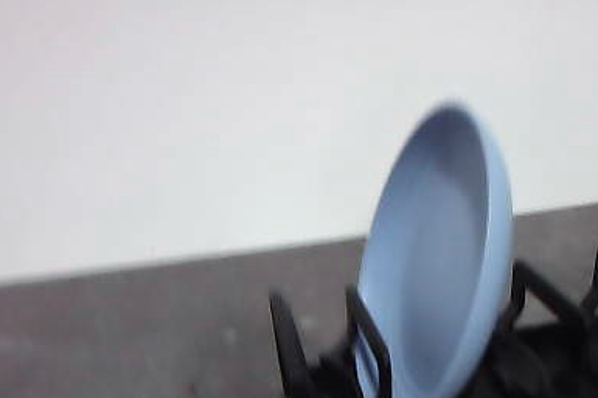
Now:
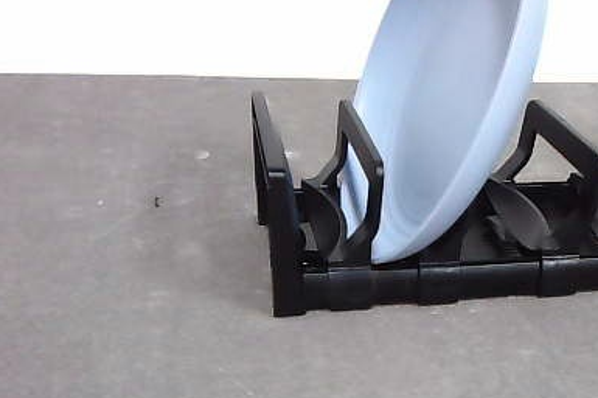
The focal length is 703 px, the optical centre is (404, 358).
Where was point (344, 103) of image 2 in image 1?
[350, 289]
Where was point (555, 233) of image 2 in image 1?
[554, 380]
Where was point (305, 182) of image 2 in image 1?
[323, 359]
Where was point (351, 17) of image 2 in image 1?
[351, 185]
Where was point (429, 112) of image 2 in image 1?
[425, 287]
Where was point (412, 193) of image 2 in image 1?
[421, 360]
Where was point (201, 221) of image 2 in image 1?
out of view
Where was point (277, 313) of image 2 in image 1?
out of view
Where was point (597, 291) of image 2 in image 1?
out of view
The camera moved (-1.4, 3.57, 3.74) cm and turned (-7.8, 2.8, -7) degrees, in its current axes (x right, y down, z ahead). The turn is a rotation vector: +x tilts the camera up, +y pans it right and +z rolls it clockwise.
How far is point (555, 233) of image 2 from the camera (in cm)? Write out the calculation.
Same point in image 1: (554, 380)
Lens distortion: small
Corrected for the turn = (554, 380) rotated by (7.8, -2.8, 7) degrees = (521, 300)
Disparity in y = 300 - 233 = 67 px
Pixels from centre = 300 - 358 = -58 px
Depth = (focal length * move down - pixels from centre * move ahead) / disparity = (703 * 3.57 - (-58) * 3.74) / 67 = (2509.71 - (-216.92)) / 67 = 2726.63 / 67 = 40.7 cm
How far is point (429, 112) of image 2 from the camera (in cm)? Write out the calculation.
Same point in image 1: (425, 287)
Lens distortion: small
Corrected for the turn = (425, 287) rotated by (7.8, -2.8, 7) degrees = (405, 190)
Disparity in y = 190 - 112 = 78 px
Pixels from centre = 190 - 358 = -168 px
Depth = (focal length * move down - pixels from centre * move ahead) / disparity = (703 * 3.57 - (-168) * 3.74) / 78 = (2509.71 - (-628.32)) / 78 = 3138.03 / 78 = 40.2 cm
